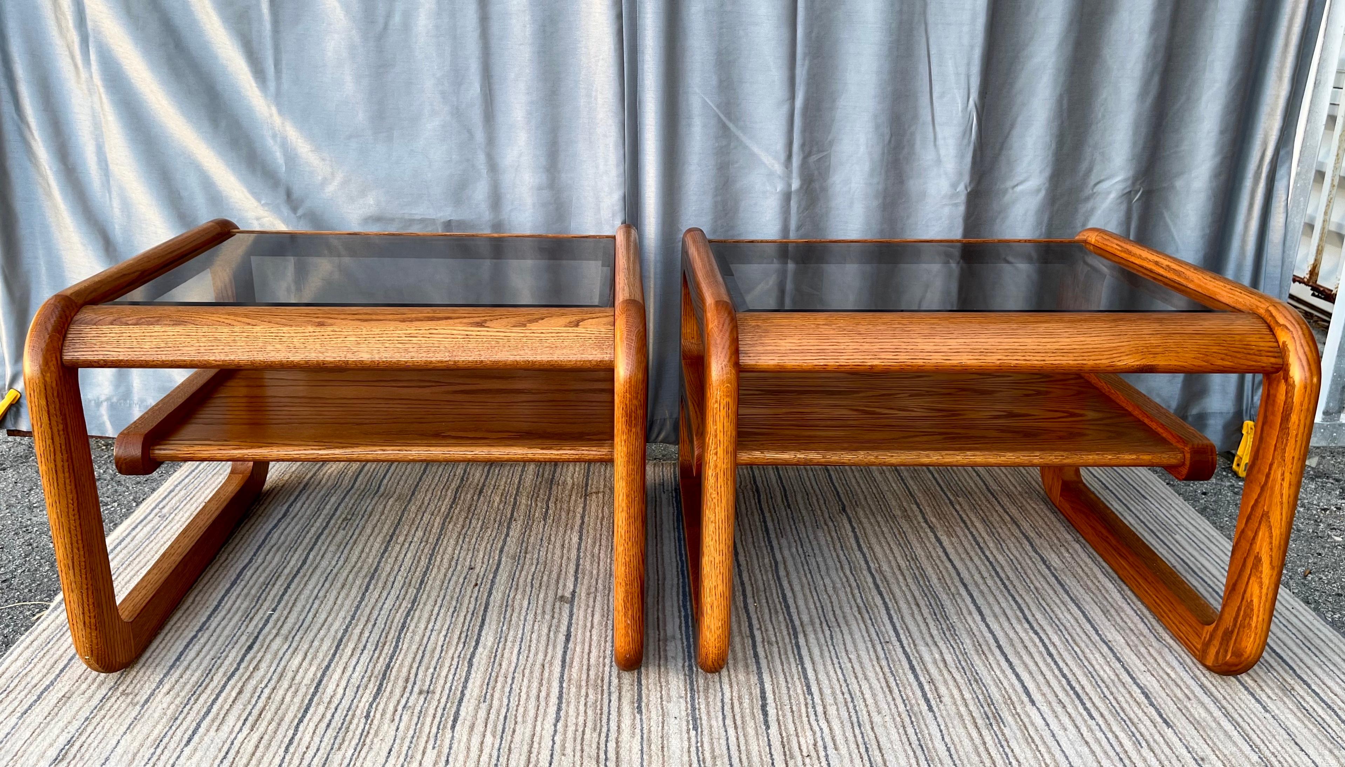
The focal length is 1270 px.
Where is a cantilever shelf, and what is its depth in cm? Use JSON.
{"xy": [954, 421], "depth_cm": 152.4}
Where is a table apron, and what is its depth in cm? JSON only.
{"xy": [340, 338], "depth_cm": 132.4}
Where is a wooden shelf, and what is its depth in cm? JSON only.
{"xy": [388, 417], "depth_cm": 152.1}
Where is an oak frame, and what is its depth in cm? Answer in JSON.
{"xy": [1022, 347], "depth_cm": 132.0}
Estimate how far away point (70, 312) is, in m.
1.326
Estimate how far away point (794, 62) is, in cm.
180.6
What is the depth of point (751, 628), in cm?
151.9
